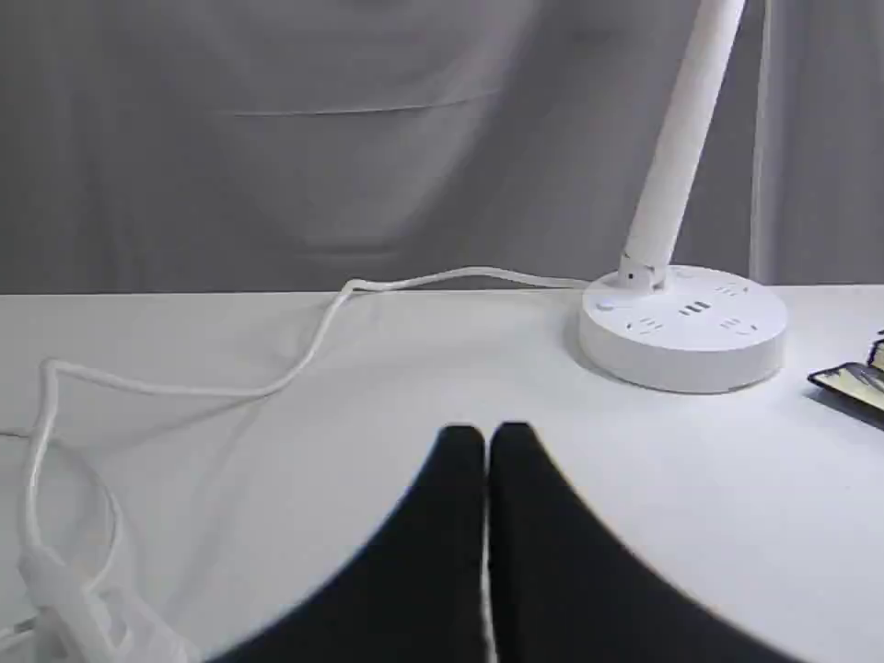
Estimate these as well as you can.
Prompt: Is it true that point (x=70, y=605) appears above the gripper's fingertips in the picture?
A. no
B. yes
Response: A. no

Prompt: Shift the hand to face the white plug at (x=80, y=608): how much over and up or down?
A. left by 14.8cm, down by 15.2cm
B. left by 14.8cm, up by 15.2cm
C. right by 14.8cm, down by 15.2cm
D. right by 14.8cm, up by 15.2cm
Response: A. left by 14.8cm, down by 15.2cm

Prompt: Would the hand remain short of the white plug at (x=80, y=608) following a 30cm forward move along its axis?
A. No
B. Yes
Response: A. No

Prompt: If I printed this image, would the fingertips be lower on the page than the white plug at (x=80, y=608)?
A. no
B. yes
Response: A. no

